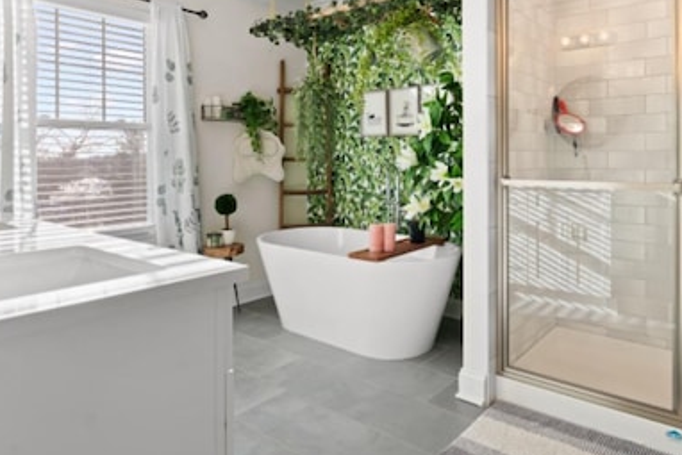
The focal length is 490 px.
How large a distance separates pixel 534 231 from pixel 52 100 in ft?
9.88

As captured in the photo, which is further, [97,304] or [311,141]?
[311,141]

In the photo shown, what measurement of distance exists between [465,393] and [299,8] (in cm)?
356

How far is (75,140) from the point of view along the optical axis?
3394mm

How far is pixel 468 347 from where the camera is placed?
98.7 inches

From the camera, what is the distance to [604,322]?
2.55 m

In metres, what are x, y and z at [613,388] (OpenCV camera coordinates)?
(1.27, 0.74, 2.21)

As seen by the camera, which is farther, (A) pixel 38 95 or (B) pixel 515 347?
(A) pixel 38 95

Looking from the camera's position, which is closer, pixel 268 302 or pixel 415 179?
pixel 415 179

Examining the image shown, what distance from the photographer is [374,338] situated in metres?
3.03

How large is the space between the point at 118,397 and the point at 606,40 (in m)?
2.58

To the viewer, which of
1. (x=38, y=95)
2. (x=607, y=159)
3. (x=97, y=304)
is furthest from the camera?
(x=38, y=95)

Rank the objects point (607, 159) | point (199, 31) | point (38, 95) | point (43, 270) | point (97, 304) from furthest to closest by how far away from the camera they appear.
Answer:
point (199, 31) → point (38, 95) → point (607, 159) → point (43, 270) → point (97, 304)

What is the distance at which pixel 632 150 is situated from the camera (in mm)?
2317

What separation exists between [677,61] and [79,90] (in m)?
3.45

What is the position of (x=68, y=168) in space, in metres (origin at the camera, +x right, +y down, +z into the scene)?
(-1.71, -0.40, 3.38)

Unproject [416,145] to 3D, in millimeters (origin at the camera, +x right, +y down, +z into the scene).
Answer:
(543, -580, 3340)

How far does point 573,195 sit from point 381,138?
188cm

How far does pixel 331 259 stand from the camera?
123 inches

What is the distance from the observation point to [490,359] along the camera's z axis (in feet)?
8.07

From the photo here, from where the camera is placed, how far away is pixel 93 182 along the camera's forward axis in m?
3.50

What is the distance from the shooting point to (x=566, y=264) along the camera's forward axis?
2547 millimetres

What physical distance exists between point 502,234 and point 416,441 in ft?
3.38
